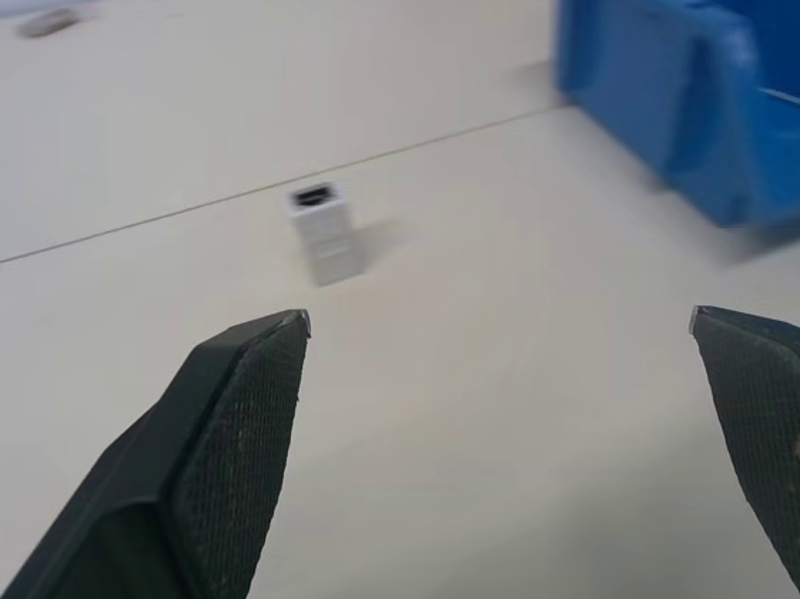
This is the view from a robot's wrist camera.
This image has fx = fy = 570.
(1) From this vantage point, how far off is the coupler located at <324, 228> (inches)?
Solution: Estimated at 8.2 inches.
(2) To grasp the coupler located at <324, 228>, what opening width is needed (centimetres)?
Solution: Best guess: 2.0 centimetres.
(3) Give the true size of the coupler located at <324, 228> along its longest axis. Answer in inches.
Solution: 1.5 inches or so.
